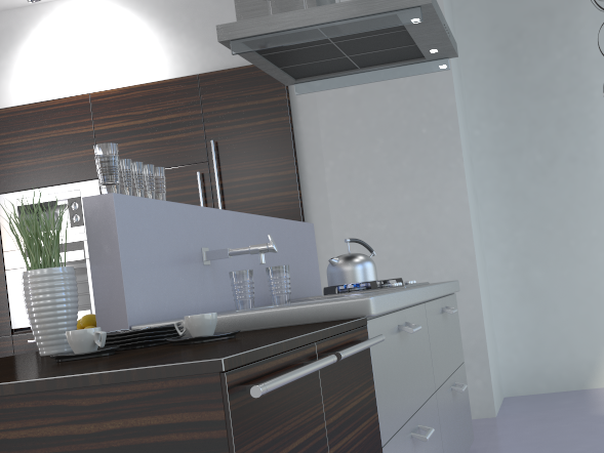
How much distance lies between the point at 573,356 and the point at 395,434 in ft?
13.4

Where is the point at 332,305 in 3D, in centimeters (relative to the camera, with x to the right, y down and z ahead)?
(9, 22, 252)

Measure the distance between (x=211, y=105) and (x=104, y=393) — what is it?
16.0 ft

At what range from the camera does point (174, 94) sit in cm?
632

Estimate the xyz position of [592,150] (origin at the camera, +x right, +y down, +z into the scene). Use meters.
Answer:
(2.09, -0.55, 6.42)

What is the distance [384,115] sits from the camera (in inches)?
235

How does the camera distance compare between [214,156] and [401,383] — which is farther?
[214,156]

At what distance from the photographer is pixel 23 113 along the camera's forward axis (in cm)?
663

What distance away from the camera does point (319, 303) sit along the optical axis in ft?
8.32

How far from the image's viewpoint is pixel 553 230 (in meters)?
6.47

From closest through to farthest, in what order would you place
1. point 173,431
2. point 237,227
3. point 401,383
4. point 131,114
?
1. point 173,431
2. point 401,383
3. point 237,227
4. point 131,114

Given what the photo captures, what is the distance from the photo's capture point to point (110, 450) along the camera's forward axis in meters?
1.50

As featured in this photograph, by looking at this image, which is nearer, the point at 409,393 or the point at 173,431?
the point at 173,431

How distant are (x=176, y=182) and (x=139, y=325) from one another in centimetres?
367

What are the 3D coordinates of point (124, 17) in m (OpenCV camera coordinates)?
(-1.22, -1.44, 6.51)

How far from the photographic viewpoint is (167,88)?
6.33 m

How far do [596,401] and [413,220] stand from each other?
1684mm

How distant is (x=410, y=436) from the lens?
289cm

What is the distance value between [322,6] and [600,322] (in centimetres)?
366

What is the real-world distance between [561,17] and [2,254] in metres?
4.34

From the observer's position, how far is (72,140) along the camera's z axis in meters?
6.51

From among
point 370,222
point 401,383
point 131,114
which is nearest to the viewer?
point 401,383

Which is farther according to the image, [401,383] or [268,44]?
[268,44]
